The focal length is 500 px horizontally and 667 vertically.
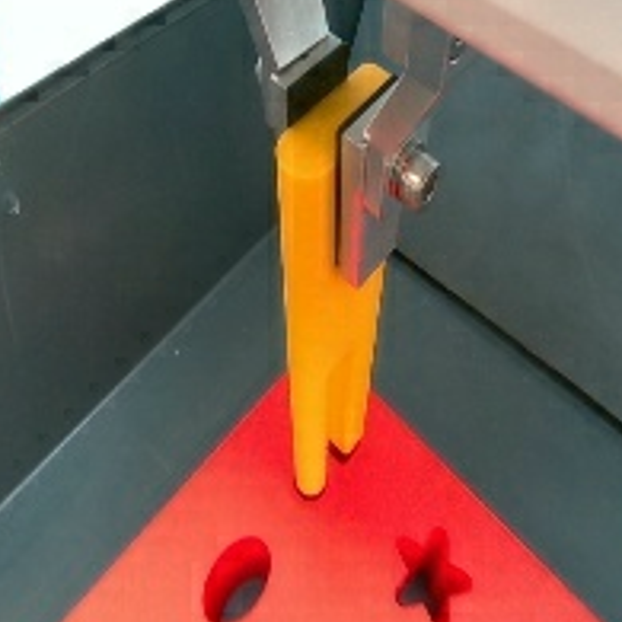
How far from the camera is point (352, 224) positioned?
136mm

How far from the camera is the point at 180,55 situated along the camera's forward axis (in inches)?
12.64

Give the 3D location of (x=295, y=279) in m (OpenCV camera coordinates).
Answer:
(-0.005, -0.007, 0.149)

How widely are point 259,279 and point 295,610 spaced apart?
212 millimetres

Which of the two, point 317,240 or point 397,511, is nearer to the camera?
point 317,240

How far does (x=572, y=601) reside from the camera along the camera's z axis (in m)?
0.233

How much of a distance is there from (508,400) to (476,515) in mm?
109

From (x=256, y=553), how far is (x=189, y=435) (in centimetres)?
9.6

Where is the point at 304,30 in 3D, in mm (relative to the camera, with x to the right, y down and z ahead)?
(-2, -54, 128)

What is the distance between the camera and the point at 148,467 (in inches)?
12.57

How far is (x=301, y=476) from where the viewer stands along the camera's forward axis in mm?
228

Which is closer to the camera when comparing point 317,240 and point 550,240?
point 317,240

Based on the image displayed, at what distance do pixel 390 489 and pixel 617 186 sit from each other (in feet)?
0.699

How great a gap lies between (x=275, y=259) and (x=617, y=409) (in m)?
0.259

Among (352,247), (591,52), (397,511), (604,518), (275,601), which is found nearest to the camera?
(591,52)

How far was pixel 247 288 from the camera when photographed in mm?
393

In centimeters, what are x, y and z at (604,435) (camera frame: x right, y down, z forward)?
(19.7, 6.3, 33.0)

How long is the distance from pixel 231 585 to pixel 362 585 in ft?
0.241

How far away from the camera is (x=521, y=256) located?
13.98 inches

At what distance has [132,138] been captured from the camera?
0.313 m

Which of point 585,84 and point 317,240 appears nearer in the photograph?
point 585,84

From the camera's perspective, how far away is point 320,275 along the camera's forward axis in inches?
5.87

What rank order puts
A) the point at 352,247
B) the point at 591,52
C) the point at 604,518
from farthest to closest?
the point at 604,518 → the point at 352,247 → the point at 591,52
